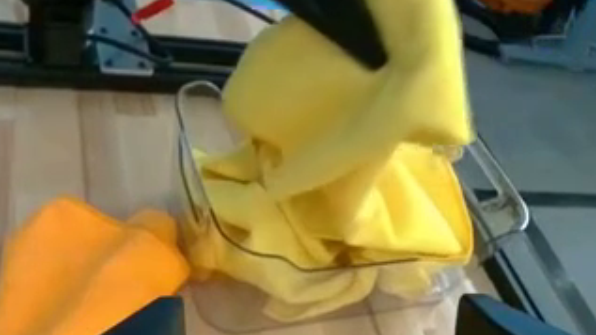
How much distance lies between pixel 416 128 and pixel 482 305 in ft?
0.697

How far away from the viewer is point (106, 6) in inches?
25.05

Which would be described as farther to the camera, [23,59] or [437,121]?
[23,59]

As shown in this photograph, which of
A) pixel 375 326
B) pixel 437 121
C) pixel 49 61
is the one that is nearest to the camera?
pixel 437 121

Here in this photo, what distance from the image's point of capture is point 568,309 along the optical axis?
1813 mm

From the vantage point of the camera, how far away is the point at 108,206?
488 mm

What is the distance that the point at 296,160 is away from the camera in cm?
36.8

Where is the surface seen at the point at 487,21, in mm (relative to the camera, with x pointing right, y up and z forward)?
(902, 687, 3018)

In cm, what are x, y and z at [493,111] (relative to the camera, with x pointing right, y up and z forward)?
(77.8, 21.7, 250.0)

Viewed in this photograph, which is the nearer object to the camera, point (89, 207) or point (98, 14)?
point (89, 207)

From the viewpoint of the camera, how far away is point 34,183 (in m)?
0.483

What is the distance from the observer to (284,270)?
41.4cm

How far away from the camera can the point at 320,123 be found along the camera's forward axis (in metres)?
0.353

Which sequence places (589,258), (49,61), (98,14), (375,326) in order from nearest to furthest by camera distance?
(375,326), (49,61), (98,14), (589,258)

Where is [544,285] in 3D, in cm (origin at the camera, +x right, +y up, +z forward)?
(74.7, -35.8, 185.7)

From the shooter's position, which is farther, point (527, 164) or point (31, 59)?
point (527, 164)

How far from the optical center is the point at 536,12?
3.032 meters

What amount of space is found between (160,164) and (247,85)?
19.8 cm

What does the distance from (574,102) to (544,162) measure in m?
0.584

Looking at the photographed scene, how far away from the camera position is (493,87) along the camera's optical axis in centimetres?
265.4

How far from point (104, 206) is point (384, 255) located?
0.227 meters

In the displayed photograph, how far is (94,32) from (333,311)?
355 mm

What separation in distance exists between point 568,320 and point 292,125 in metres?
1.691
